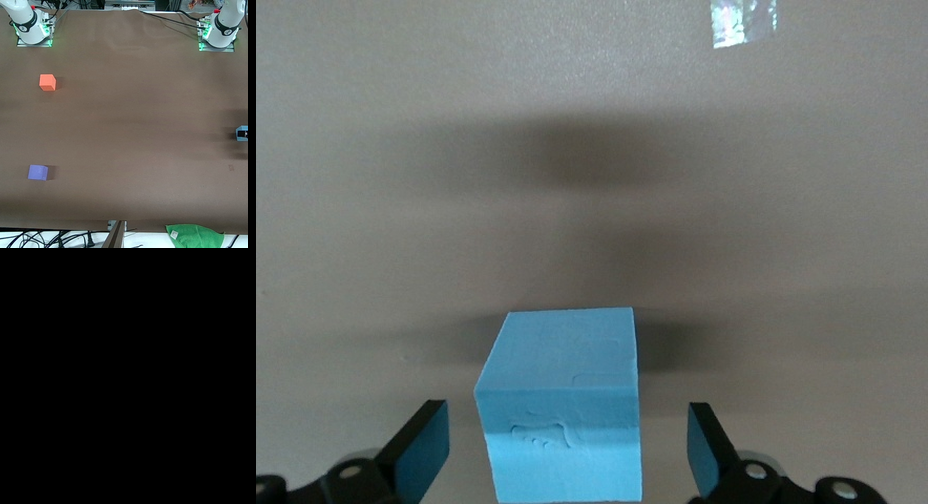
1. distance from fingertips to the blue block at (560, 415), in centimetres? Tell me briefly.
roughly 2.5 cm
